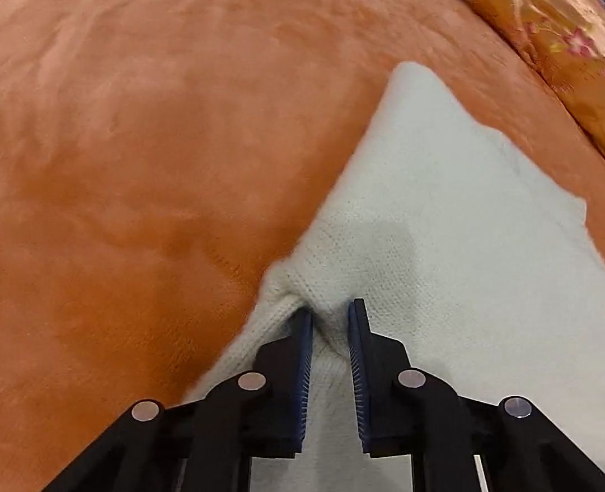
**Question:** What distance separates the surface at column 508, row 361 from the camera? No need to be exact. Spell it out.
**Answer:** Fourteen centimetres

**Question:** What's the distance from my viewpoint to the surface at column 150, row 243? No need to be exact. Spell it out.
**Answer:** Eleven centimetres

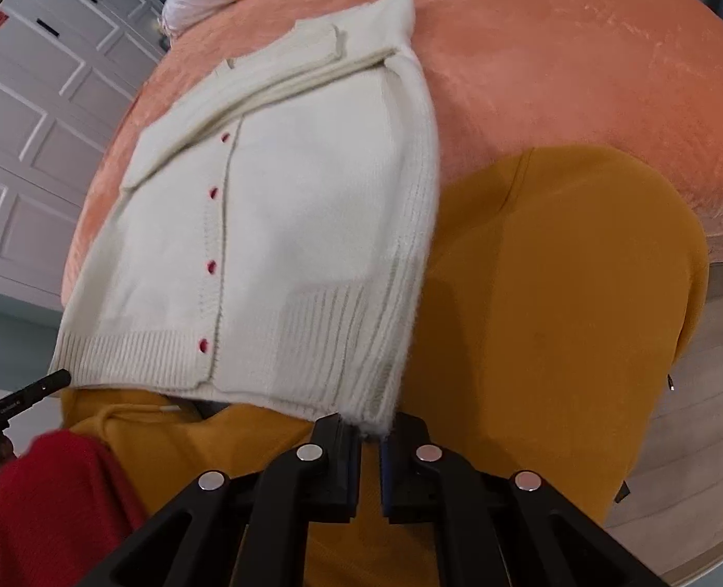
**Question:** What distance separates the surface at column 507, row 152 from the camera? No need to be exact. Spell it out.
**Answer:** Nineteen centimetres

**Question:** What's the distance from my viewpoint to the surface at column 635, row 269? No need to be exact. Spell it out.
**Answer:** Thirteen centimetres

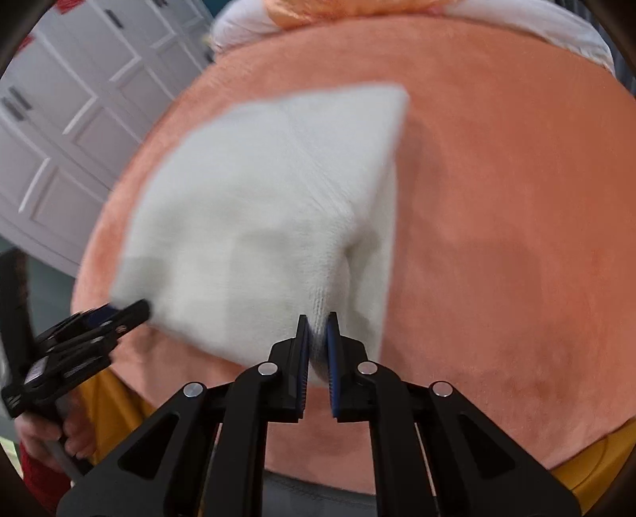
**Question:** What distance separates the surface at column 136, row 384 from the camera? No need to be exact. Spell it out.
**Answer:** Nineteen centimetres

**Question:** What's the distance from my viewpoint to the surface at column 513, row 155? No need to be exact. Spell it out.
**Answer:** Sixteen centimetres

